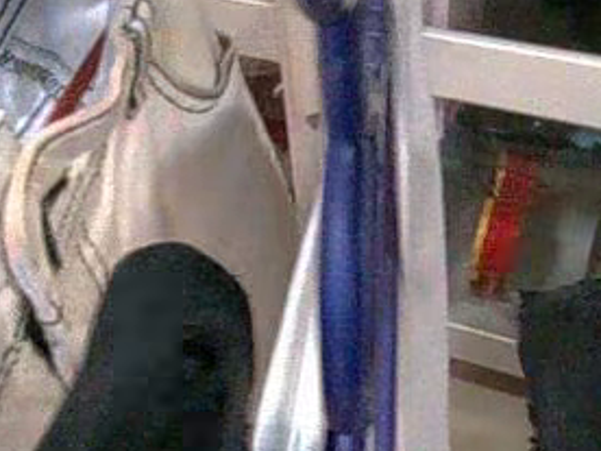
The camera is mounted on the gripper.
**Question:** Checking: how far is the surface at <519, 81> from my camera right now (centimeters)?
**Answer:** 71.3

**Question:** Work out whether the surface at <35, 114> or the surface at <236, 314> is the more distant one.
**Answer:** surface at <35, 114>

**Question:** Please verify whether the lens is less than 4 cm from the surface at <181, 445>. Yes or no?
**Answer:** no

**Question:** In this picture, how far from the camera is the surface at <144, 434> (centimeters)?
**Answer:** 6.9

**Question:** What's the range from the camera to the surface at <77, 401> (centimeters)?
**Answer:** 7.5

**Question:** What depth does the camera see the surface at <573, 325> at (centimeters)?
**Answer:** 9.3

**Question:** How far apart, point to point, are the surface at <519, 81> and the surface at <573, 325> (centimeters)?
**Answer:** 65.0

